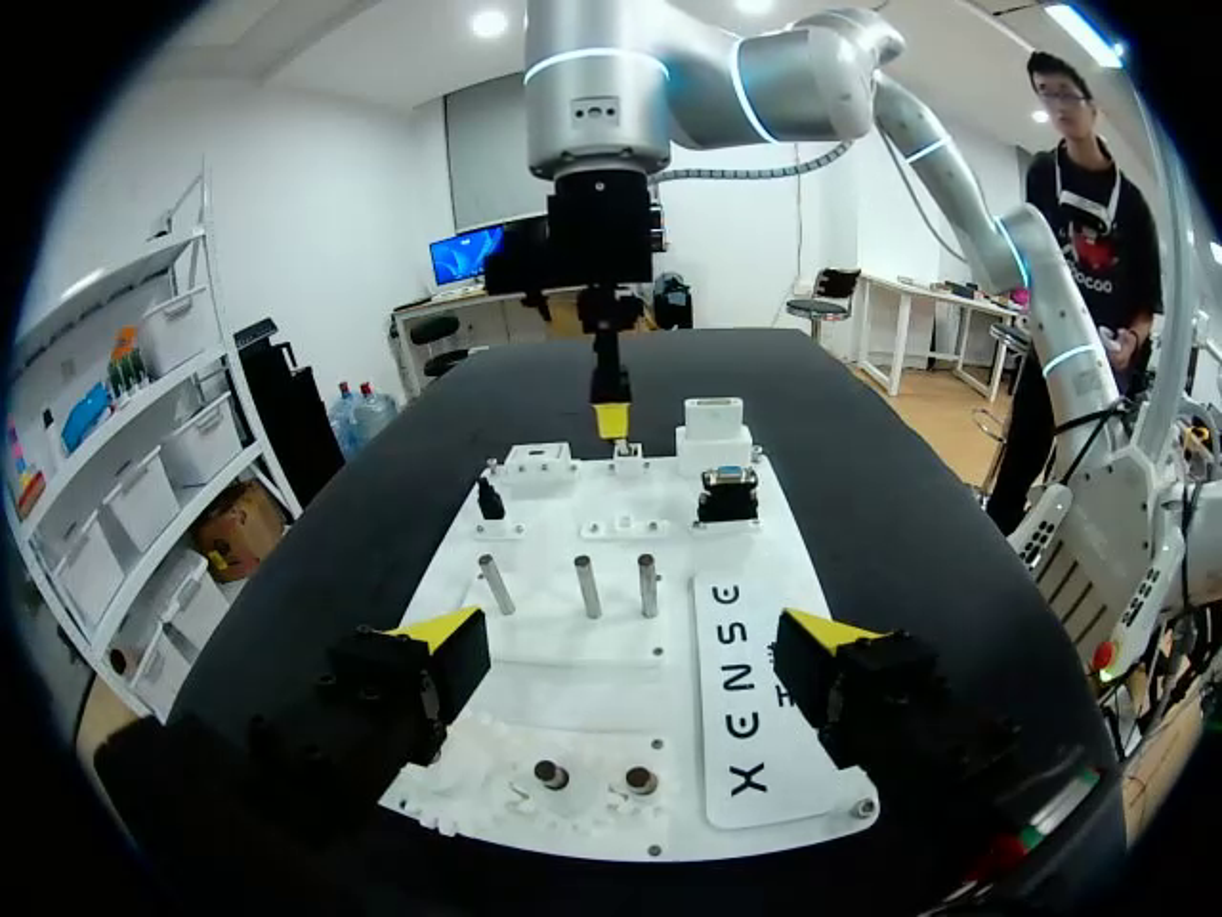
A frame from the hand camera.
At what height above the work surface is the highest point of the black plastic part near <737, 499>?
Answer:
4.7 cm
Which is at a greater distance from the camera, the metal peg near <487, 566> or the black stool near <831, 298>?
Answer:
the black stool
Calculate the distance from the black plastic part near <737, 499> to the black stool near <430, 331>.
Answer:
226.5 cm
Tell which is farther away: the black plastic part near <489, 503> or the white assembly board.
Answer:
the black plastic part
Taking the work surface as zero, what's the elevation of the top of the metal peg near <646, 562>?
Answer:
5.0 cm
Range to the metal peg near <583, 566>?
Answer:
18.4 cm
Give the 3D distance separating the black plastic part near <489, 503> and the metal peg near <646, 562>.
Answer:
13.1 cm
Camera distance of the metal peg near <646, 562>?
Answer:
18.5 cm
